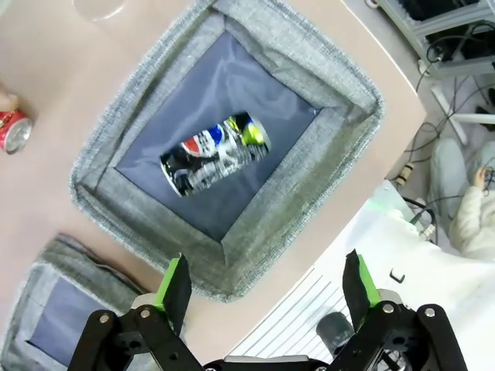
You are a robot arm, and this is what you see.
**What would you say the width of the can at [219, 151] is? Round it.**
roughly 2 in

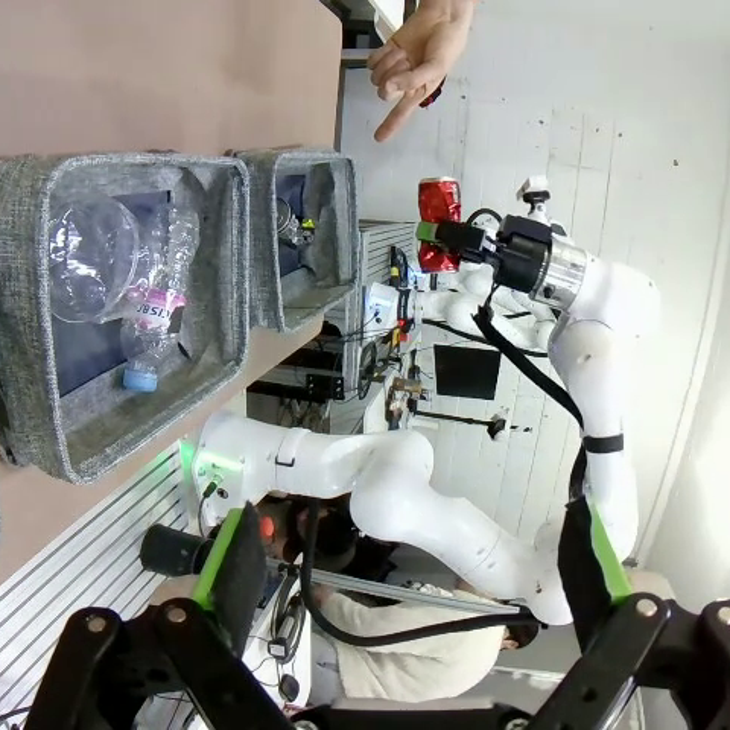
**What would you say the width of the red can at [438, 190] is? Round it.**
roughly 2 in

